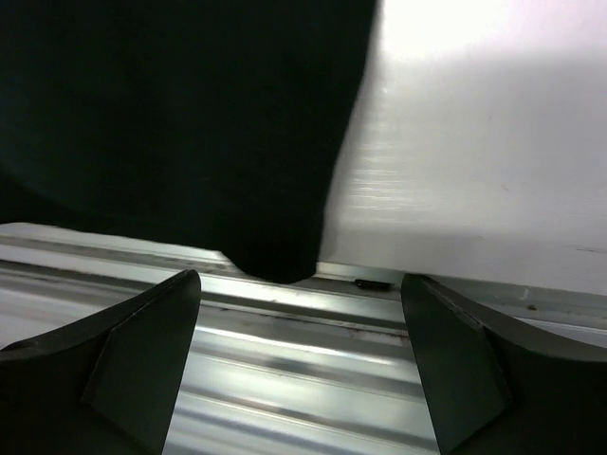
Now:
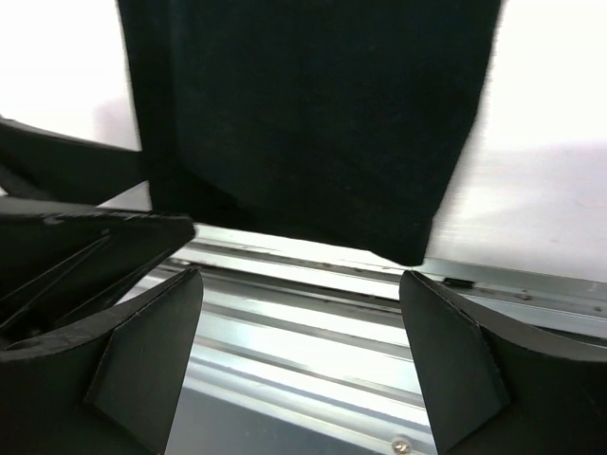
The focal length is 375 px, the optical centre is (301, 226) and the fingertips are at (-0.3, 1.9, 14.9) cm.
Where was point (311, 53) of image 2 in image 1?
out of view
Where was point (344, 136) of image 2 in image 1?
[192, 107]
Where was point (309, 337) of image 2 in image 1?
[208, 353]
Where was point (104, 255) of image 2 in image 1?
out of view
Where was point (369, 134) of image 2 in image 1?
[223, 104]
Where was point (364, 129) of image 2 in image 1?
[216, 97]
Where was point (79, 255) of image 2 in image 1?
out of view
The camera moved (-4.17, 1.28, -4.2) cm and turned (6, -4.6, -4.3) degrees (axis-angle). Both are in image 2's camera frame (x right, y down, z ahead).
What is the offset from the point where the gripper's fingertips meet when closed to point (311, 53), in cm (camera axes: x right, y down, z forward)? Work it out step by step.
Match in image 1: out of view, so can't triangulate
Depth by eye ≈ 16.5 cm
Right of the camera = (x - centre x) * depth / focal length = (311 - 301) * 16.5 / 375 = 0.4 cm
Down from the camera = (y - centre y) * depth / focal length = (53 - 226) * 16.5 / 375 = -7.6 cm
From the fingertips = (right, down, depth) - fingertips = (0.4, -7.6, 16.5) - (-0.3, 1.9, 14.9) = (0.7, -9.5, 1.6) cm
Would closing now pinch that exact spot? no
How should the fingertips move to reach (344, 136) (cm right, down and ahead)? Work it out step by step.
Match in image 1: (192, 107)
Lens distortion: small
Corrected for the turn = (192, 107) rotated by (-6, 4.6, 4.3) degrees = (234, 144)
Disparity in x = 234 - 344 = -110 px
Pixels from centre = 234 - 301 = -67 px
Depth = (focal length * move right - pixels from centre * move ahead) / disparity = (375 * (-4.17) - (-67) * (-4.2)) / (-110) = (-1563.75 - 281.4) / (-110) = -1845.15 / (-110) = 16.8 cm
Right of the camera = (x - centre x) * depth / focal length = (344 - 301) * 16.8 / 375 = 1.9 cm
Down from the camera = (y - centre y) * depth / focal length = (136 - 226) * 16.8 / 375 = -4.0 cm
From the fingertips = (right, down, depth) - fingertips = (1.9, -4.0, 16.8) - (-0.3, 1.9, 14.9) = (2.2, -5.9, 1.9) cm
Would closing now pinch that exact spot? no
